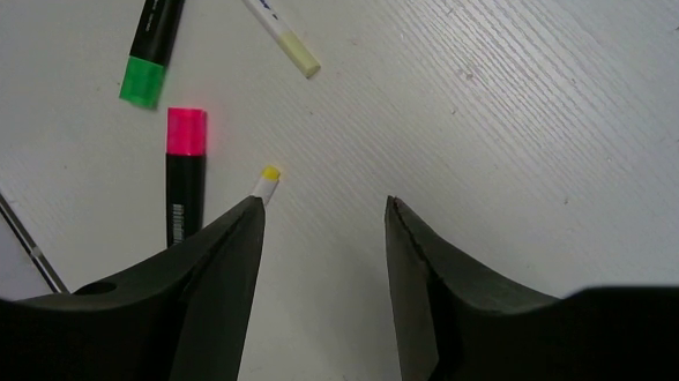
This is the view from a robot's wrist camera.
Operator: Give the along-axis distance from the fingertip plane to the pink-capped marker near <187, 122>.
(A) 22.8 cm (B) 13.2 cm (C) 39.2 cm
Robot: (B) 13.2 cm
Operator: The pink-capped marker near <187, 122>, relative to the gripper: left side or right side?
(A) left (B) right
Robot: (A) left
